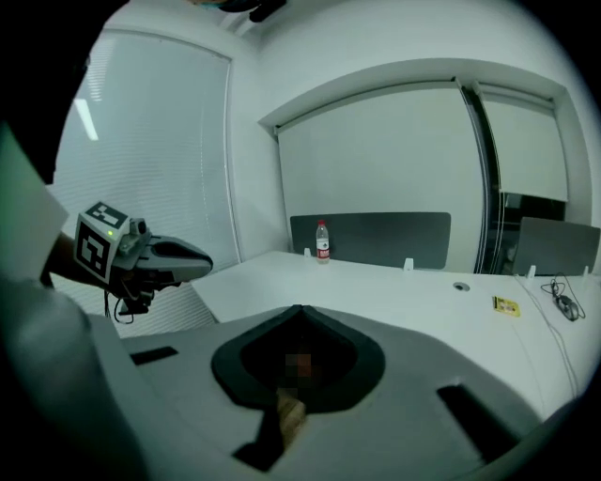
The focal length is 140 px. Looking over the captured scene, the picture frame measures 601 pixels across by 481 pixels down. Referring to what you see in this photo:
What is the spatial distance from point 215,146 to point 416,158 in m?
1.20

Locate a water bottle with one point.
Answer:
(323, 240)

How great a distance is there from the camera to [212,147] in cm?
73.8

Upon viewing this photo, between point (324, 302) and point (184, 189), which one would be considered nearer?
point (324, 302)

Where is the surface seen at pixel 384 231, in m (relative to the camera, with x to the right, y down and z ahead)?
(0.375, -0.029, 0.575)

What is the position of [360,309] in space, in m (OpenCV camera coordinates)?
(0.192, 0.229, 0.405)

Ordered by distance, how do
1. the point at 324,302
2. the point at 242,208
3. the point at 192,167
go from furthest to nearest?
the point at 242,208 → the point at 192,167 → the point at 324,302

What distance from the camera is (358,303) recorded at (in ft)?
1.43

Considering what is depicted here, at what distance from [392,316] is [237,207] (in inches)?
38.85

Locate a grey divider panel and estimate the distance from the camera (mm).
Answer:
(371, 237), 617 mm

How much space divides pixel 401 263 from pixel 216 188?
1100 mm

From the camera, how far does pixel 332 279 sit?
627mm

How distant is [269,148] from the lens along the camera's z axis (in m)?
1.06

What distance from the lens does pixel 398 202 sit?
673mm

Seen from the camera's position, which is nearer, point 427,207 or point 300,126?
point 427,207

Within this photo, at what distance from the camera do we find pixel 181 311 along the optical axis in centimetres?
62.9

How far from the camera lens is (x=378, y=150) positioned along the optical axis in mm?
678

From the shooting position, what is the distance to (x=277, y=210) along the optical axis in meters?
1.16

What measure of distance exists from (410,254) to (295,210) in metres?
0.84
